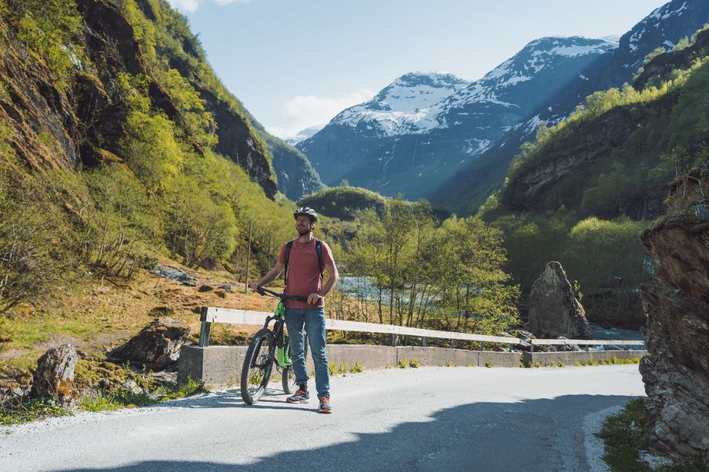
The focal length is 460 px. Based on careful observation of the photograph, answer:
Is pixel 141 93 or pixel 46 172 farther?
pixel 141 93

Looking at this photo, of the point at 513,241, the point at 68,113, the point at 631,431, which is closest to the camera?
the point at 631,431

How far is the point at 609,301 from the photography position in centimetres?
5197

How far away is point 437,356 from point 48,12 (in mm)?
41021

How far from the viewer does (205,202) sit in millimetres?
41537

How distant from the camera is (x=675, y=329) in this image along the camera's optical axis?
6.29 m

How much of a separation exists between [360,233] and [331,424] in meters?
17.0

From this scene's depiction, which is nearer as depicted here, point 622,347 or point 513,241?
point 622,347

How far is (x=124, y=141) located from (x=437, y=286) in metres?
31.2

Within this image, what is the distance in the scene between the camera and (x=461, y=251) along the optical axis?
2443 cm

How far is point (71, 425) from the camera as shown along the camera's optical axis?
13.8 feet

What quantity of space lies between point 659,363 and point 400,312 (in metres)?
15.5

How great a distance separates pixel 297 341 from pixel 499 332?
20178 millimetres

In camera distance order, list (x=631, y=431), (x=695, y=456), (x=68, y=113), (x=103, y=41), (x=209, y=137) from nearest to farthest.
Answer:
1. (x=695, y=456)
2. (x=631, y=431)
3. (x=68, y=113)
4. (x=103, y=41)
5. (x=209, y=137)

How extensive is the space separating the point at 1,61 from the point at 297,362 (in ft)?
92.1

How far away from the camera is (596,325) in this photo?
1914 inches

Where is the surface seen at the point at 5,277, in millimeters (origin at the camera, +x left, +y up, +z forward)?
(8675, -1035, 11488)

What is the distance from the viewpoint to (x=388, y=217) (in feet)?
70.5

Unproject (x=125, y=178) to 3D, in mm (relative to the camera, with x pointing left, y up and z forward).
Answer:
(16197, 4050, 32583)

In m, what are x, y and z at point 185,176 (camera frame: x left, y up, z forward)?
(16.98, 5.96, 46.33)

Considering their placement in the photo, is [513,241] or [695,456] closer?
[695,456]

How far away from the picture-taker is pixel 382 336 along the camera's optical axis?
21.1m

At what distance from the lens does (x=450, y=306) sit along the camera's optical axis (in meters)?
22.4
